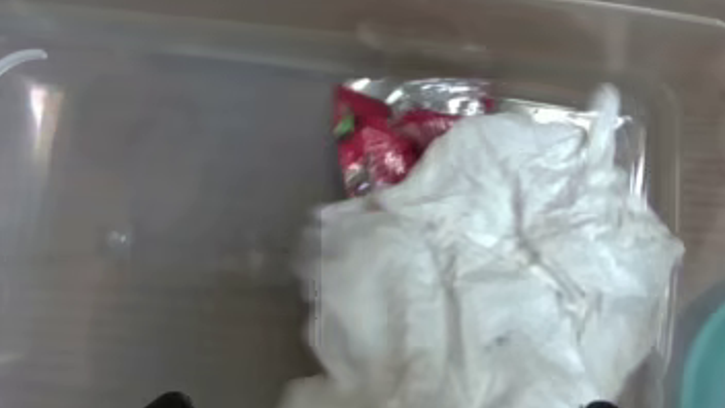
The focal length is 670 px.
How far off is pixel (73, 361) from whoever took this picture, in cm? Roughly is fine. 28 cm
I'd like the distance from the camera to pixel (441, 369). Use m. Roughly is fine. 0.22 m
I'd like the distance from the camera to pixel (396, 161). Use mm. 235 mm
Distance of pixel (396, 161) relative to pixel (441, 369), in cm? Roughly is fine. 7 cm
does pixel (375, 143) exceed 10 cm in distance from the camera yes
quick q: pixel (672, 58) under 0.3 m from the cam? yes
